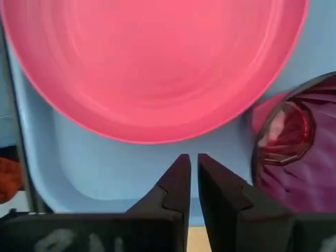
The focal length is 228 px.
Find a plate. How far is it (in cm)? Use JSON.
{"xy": [155, 63], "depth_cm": 21.6}
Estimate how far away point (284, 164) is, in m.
0.218
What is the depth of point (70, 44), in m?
0.214
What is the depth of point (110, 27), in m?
0.216
